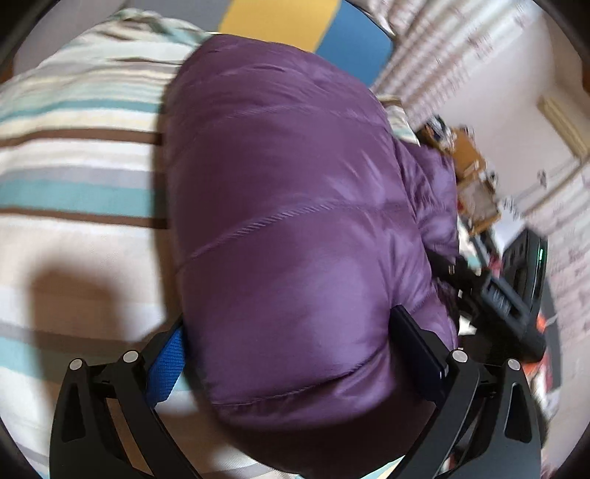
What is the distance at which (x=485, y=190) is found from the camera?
1447 mm

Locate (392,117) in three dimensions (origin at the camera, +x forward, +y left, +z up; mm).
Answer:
(799, -412, 553)

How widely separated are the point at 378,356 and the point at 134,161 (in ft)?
0.59

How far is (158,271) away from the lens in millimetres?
103

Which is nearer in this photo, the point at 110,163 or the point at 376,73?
the point at 110,163

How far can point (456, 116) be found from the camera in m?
1.44

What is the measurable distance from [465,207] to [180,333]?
2.10 meters

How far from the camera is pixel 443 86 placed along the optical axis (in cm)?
95.8

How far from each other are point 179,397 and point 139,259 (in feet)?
0.24

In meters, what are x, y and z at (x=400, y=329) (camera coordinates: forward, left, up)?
(0.086, -0.045, -0.035)

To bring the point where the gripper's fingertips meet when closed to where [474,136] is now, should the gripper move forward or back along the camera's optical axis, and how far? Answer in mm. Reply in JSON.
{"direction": "forward", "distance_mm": 1400}

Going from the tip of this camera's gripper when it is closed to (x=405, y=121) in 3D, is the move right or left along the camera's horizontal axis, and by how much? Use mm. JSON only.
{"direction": "right", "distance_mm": 479}

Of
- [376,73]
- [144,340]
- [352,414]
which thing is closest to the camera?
[352,414]

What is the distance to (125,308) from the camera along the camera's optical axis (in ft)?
0.28

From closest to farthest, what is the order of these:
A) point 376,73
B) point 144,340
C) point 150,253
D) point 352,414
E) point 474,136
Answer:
1. point 352,414
2. point 144,340
3. point 150,253
4. point 376,73
5. point 474,136

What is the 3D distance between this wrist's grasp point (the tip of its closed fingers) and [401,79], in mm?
1389

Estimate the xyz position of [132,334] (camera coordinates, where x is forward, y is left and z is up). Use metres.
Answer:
(0.083, 0.077, -0.041)

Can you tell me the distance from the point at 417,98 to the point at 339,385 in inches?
63.12

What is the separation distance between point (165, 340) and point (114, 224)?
0.08 meters

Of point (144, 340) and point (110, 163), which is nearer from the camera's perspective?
point (144, 340)

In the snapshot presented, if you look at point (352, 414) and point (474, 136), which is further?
point (474, 136)

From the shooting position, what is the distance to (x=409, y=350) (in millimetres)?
78

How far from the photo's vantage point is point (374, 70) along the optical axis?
831 mm

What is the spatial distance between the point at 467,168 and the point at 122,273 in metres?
2.20

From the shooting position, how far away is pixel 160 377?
0.06 m

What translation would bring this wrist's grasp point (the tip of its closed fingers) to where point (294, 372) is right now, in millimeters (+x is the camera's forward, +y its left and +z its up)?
(-62, 0, -7)

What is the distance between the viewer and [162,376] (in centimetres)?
6.4
